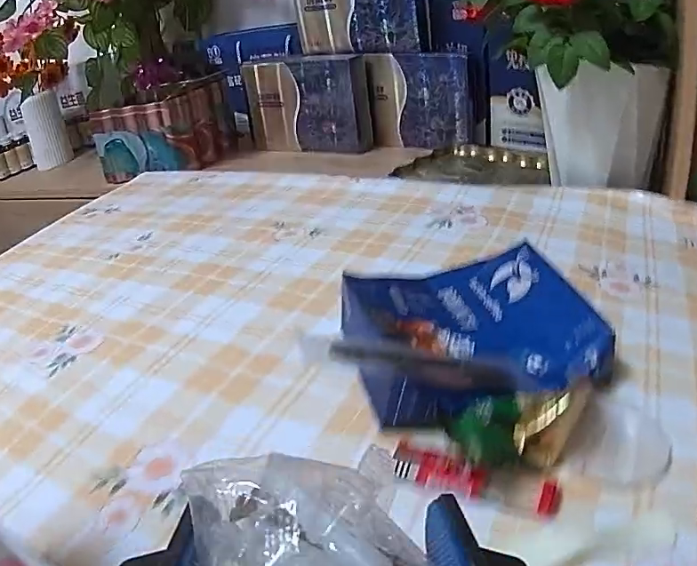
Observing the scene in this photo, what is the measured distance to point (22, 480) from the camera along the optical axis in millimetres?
272

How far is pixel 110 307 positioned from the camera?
0.448 meters

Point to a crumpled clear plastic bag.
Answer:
(305, 554)

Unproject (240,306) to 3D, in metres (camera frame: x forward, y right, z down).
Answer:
(0.426, -0.085, 0.018)

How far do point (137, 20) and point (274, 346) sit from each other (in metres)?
0.977

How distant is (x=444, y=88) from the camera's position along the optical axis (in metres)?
0.824

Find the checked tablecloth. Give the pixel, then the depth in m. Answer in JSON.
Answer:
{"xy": [233, 304], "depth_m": 0.430}

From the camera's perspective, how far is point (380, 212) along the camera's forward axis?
0.573 metres

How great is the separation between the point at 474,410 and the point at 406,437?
0.165 ft

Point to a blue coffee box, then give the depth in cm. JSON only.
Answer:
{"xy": [473, 341], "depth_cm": 33.8}

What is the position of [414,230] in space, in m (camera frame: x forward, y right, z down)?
(0.527, 0.064, -0.051)

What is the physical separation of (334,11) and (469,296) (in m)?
0.650

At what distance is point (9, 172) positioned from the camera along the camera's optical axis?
1.243 meters

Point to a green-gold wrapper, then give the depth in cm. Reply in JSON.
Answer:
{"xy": [508, 424], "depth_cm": 24.9}

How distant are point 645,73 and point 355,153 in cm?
49.7

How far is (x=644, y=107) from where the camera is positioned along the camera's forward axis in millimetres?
544

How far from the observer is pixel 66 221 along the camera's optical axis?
68.5 cm

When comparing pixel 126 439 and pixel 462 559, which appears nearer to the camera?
pixel 462 559

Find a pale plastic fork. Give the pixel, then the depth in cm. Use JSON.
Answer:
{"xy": [598, 540], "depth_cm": 21.5}

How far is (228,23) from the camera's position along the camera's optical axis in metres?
1.120

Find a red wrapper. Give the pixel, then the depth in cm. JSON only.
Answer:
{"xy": [456, 474], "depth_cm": 24.9}

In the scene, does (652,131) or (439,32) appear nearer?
(652,131)

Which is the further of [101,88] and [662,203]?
[101,88]
